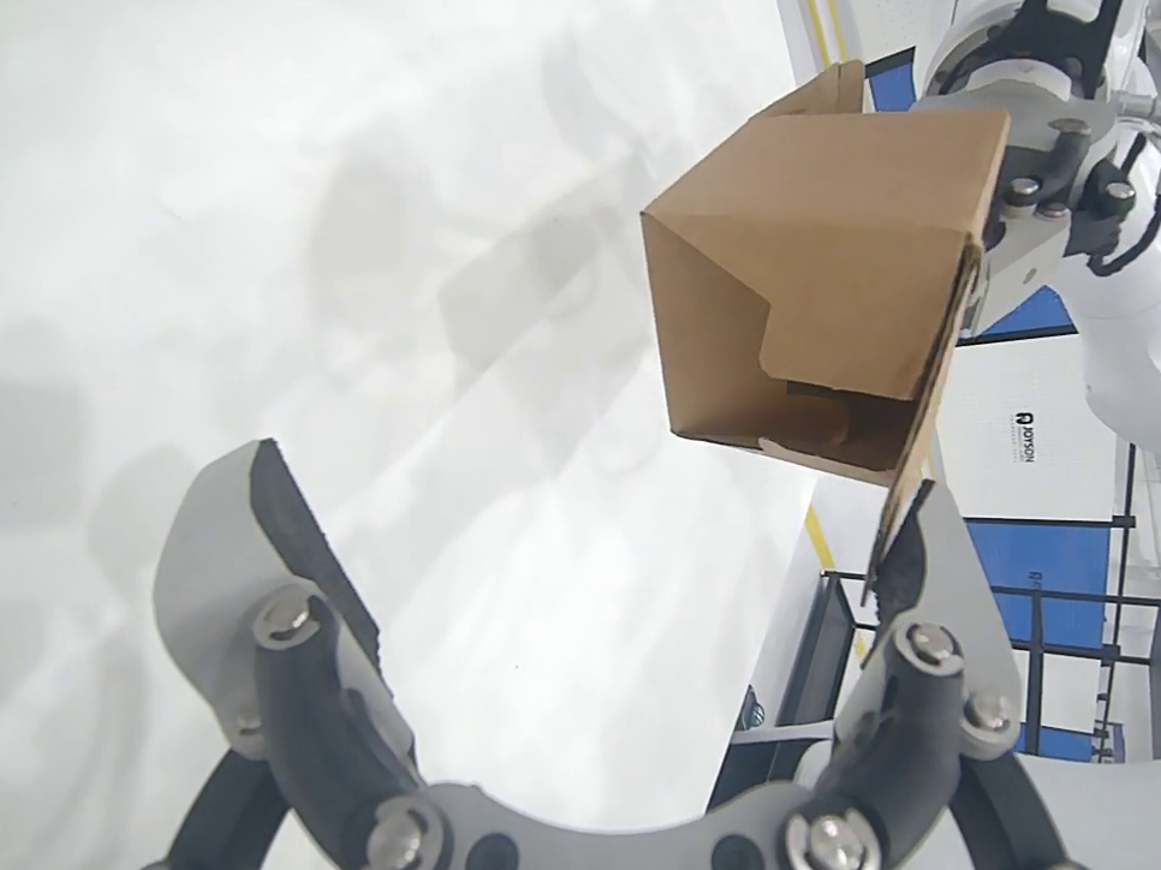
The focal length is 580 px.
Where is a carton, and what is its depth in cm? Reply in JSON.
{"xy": [840, 269], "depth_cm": 12.8}
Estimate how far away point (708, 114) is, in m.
0.409
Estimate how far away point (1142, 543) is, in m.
3.527
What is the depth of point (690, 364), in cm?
18.0
